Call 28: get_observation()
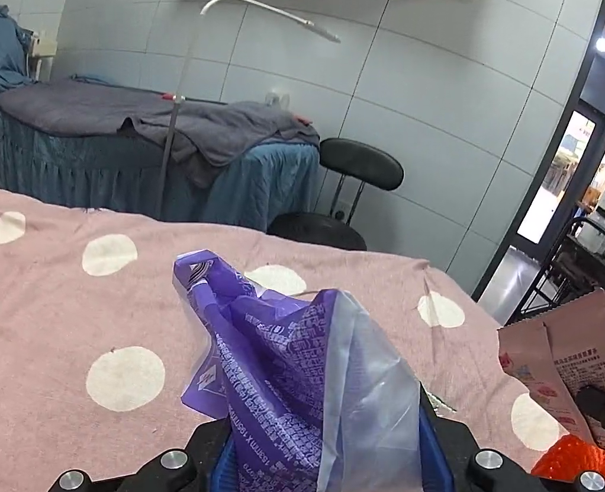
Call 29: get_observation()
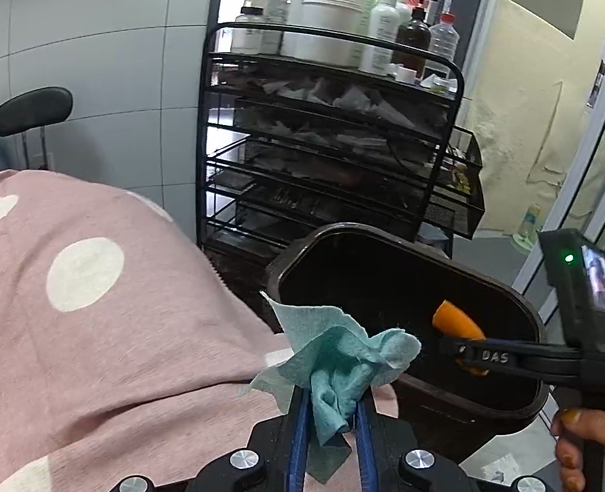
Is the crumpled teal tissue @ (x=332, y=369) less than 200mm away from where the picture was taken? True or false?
true

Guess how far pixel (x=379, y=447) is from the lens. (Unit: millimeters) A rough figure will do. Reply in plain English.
From the lens, pixel (x=379, y=447) is about 76mm away.

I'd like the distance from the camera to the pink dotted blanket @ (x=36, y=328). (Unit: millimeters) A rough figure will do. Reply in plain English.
The range from the camera to the pink dotted blanket @ (x=36, y=328) is 204mm.

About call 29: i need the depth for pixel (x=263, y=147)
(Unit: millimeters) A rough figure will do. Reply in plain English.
The camera sees pixel (x=263, y=147) at a depth of 731mm.

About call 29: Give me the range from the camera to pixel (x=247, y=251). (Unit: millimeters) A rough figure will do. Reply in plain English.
The range from the camera to pixel (x=247, y=251) is 827mm.

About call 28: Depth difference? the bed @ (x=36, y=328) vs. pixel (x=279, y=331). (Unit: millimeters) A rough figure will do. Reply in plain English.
Behind pixel (x=279, y=331), at a greater camera distance, sits the bed @ (x=36, y=328), by 173mm.

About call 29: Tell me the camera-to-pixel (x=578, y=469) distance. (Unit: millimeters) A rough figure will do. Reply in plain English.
The depth of pixel (x=578, y=469) is 152mm.

